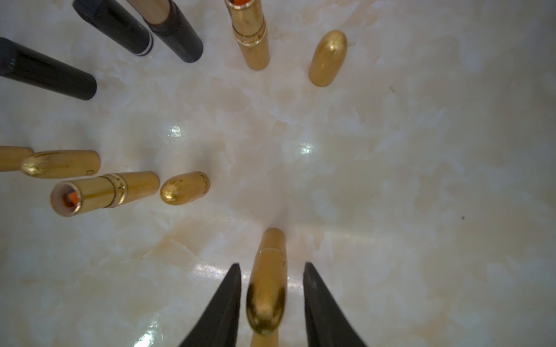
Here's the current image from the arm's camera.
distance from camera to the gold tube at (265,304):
0.074 m
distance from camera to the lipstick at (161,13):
0.104 m
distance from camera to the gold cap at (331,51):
0.106 m
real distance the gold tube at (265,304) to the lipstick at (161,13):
0.141 m
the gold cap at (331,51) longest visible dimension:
0.036 m
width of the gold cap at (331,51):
0.018 m
